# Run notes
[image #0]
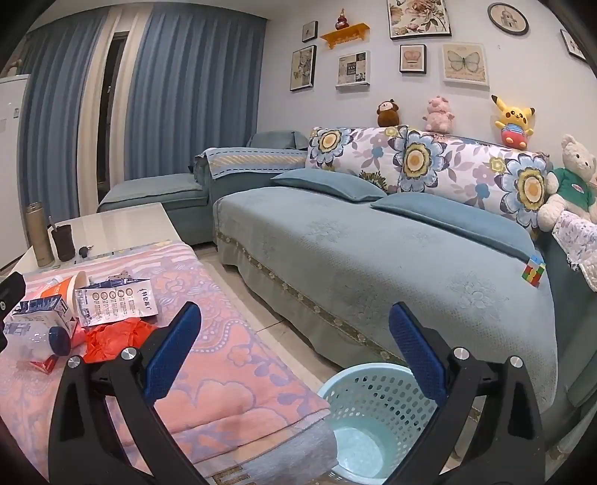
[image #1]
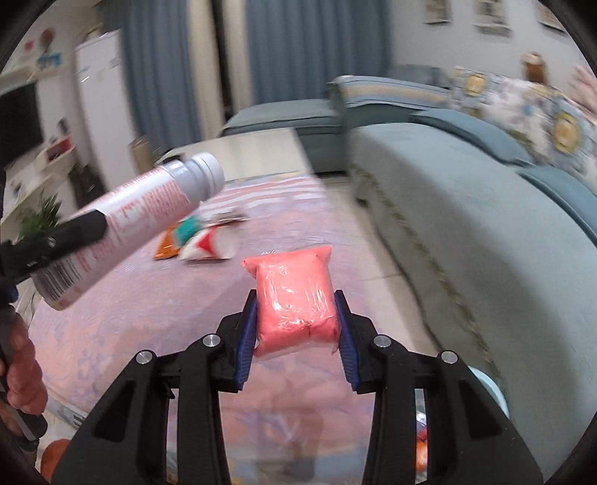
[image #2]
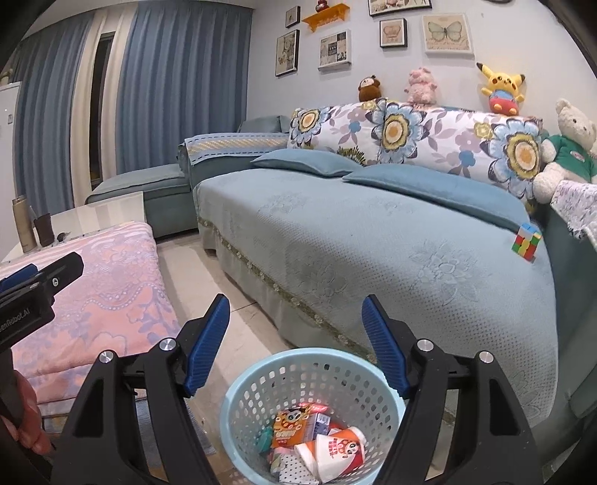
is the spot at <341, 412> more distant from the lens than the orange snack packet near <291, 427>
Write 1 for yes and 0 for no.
1
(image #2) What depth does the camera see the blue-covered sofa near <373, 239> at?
Around 42.4 cm.
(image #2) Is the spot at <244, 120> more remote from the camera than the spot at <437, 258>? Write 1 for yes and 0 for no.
1
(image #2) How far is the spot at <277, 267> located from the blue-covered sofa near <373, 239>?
Around 28.8 cm.
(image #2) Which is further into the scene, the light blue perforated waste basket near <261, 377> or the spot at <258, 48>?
The spot at <258, 48>.
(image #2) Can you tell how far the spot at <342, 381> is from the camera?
Around 37.5 cm.
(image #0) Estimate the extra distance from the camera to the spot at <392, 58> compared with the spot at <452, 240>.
Around 49.8 cm.
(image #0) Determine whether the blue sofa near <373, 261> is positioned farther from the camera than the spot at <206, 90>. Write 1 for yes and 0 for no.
0
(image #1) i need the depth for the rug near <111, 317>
Around 26.2 cm.
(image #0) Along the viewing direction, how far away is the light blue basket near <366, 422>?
Around 43.4 cm.
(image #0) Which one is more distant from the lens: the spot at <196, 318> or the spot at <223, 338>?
The spot at <223, 338>.
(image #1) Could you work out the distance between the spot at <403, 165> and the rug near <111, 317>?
Around 83.3 cm.
